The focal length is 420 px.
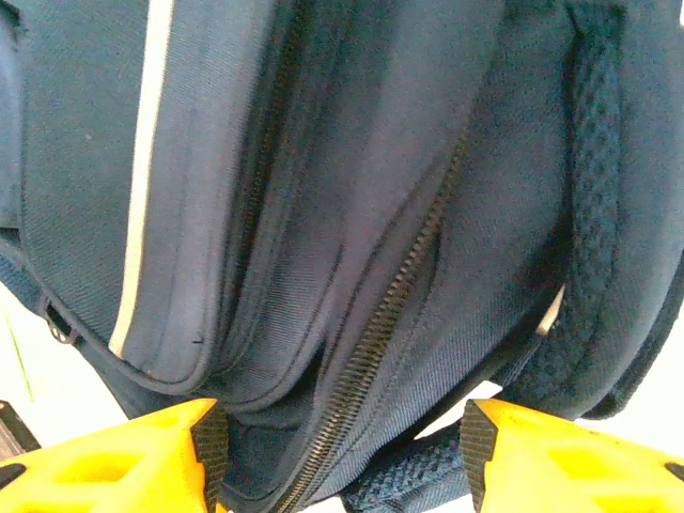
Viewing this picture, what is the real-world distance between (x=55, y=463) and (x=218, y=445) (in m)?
0.032

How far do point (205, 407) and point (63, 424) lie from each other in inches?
15.07

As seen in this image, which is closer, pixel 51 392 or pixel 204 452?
pixel 204 452

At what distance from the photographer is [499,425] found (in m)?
0.074

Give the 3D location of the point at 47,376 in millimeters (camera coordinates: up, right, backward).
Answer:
(-102, -261, -368)

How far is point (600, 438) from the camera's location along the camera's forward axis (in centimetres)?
7.0

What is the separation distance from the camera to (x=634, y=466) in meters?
0.062

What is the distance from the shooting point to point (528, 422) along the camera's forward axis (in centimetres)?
7.7

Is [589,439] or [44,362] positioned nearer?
[589,439]

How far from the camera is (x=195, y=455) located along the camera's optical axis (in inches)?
3.04

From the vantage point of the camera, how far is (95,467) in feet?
0.231

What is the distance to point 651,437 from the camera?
139mm

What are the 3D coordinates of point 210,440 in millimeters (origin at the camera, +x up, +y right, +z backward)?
(-37, -27, -85)

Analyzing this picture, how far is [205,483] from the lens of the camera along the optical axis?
83 mm

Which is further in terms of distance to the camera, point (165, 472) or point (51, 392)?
point (51, 392)

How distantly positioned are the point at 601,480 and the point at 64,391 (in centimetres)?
41.4

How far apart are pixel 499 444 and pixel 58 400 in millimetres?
415
